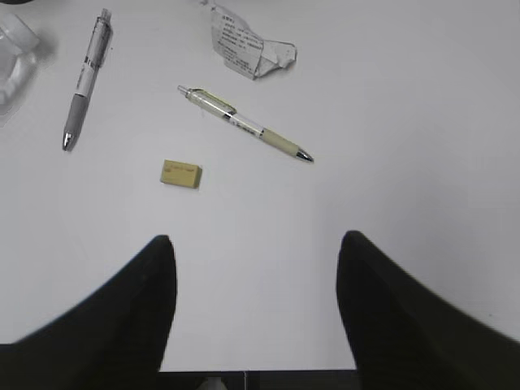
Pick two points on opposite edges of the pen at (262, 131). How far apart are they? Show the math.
Real size: about 14.6 cm
Opposite edges: (178, 86), (313, 159)
Size in the image = sqrt((313 - 178)^2 + (159 - 86)^2) = 153 px
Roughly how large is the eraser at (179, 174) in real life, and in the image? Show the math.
Real size: about 3.4 cm
Opposite edges: (163, 171), (199, 178)
Size in the image = sqrt((199 - 163)^2 + (178 - 171)^2) = 37 px
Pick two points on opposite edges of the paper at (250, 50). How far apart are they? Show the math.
Real size: about 7.4 cm
Opposite edges: (212, 29), (282, 67)
Size in the image = sqrt((282 - 212)^2 + (67 - 29)^2) = 80 px
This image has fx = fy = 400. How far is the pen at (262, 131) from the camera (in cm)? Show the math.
Distance from the camera = focal length * real size / size in the image = 400 * 14.6 / 153 = 38.2 cm
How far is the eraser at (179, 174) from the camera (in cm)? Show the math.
Distance from the camera = focal length * real size / size in the image = 400 * 3.4 / 37 = 36.8 cm
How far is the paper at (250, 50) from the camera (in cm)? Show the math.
Distance from the camera = focal length * real size / size in the image = 400 * 7.4 / 80 = 37.0 cm
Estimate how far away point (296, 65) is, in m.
0.392
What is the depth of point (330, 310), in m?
0.358
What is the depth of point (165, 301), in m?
0.109
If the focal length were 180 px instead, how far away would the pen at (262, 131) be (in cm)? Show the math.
Distance from the camera = focal length * real size / size in the image = 180 * 14.6 / 153 = 17.2 cm
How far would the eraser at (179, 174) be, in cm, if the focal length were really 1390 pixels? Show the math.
Distance from the camera = focal length * real size / size in the image = 1390 * 3.4 / 37 = 127.7 cm
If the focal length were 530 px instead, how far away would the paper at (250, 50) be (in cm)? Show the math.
Distance from the camera = focal length * real size / size in the image = 530 * 7.4 / 80 = 49.0 cm
